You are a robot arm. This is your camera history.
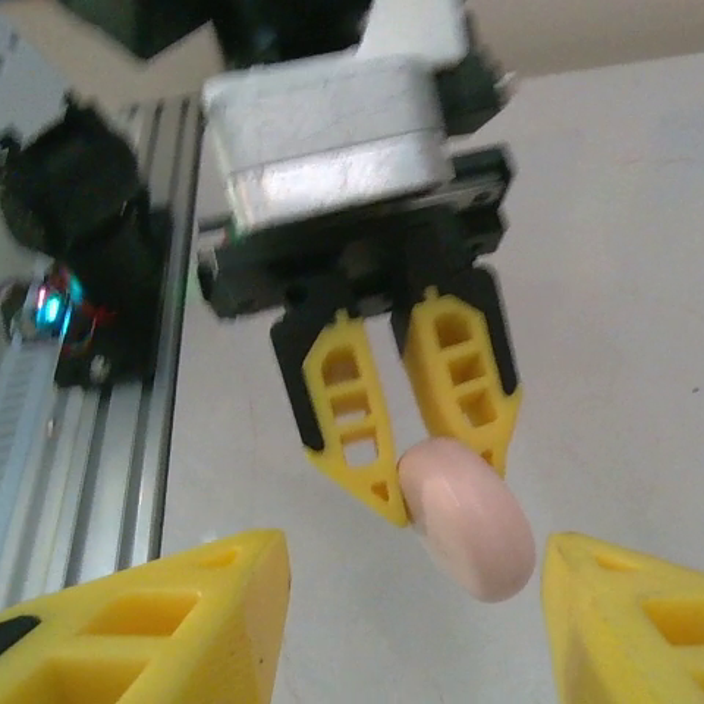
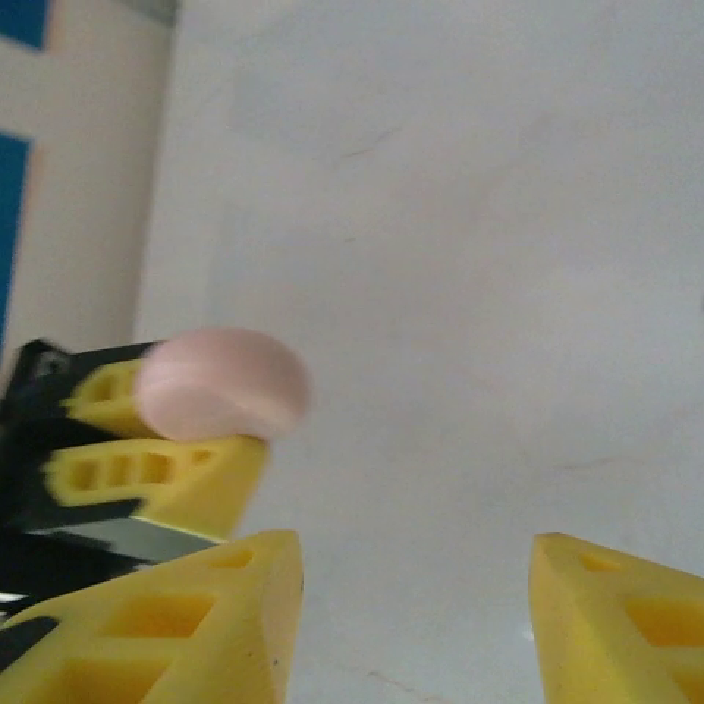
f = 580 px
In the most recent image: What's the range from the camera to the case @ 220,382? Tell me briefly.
Close to 15.3 centimeters.
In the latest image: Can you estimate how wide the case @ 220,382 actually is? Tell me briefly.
Around 3.2 centimeters across.
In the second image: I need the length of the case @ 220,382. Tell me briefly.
I'd guess 4.9 centimeters.
